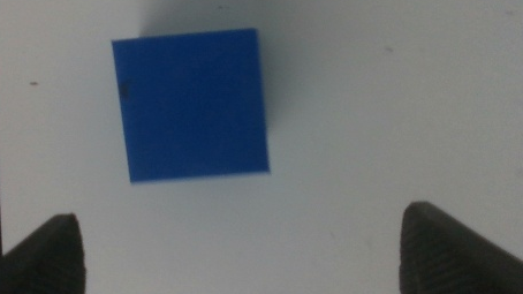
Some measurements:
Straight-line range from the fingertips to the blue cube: 7.0cm.
